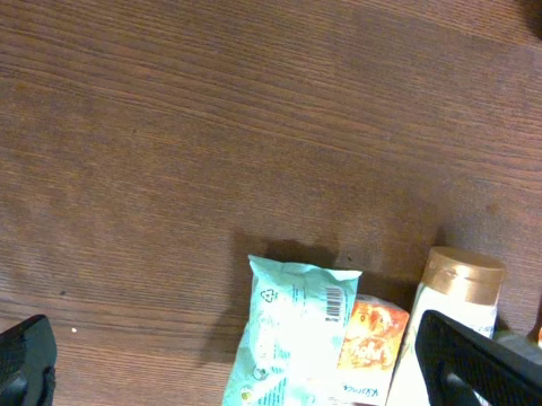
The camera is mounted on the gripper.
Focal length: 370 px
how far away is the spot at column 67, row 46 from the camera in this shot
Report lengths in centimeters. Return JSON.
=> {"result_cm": 23.5}
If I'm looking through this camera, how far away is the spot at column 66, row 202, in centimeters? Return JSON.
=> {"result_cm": 24.4}
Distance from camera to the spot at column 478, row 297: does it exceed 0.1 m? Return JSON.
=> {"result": true}
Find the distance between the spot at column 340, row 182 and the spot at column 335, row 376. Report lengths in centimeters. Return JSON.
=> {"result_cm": 14.2}
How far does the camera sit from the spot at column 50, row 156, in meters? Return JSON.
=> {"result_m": 0.240}
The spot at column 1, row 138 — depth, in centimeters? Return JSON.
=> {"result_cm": 23.2}
